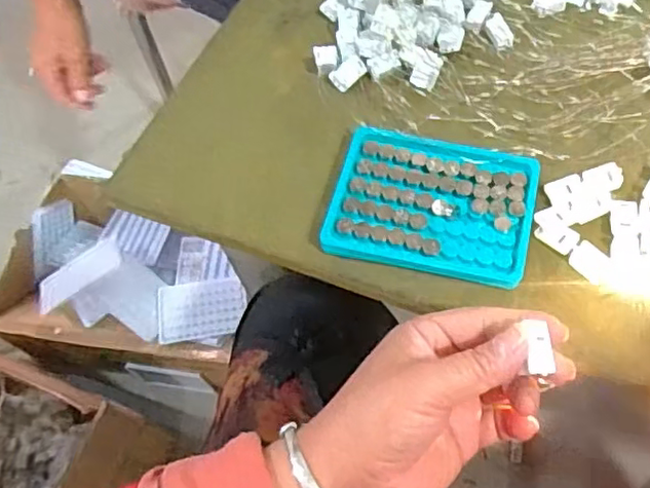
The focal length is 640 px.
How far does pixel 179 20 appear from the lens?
1.112 m

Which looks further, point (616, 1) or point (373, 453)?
point (616, 1)

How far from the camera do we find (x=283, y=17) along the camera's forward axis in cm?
55.1

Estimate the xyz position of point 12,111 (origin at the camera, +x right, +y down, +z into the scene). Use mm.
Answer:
(-672, -296, 1537)

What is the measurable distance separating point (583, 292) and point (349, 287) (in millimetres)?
154

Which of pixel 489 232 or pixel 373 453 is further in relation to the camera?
pixel 489 232

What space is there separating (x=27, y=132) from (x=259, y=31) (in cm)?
113.4

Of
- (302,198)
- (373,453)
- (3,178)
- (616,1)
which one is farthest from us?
(3,178)

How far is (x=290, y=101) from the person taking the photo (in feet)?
1.662

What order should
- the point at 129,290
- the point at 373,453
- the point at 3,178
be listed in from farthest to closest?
the point at 3,178, the point at 129,290, the point at 373,453

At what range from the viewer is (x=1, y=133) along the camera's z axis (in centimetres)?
154.1

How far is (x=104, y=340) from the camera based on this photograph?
1085 millimetres

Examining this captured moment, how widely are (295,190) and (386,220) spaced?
0.260ft

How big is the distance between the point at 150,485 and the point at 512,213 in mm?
257

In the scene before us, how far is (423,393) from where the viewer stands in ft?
0.997

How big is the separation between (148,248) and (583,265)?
87.6 cm

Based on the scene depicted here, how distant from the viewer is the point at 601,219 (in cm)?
42.1

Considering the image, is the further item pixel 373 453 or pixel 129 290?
pixel 129 290

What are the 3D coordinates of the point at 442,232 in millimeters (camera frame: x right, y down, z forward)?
(78, -7, 415)

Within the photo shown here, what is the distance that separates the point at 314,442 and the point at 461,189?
0.631 feet

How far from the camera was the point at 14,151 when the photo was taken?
1.510 metres

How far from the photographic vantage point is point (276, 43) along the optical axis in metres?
0.539

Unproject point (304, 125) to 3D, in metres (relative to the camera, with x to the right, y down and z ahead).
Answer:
(-0.013, -0.090, 0.495)
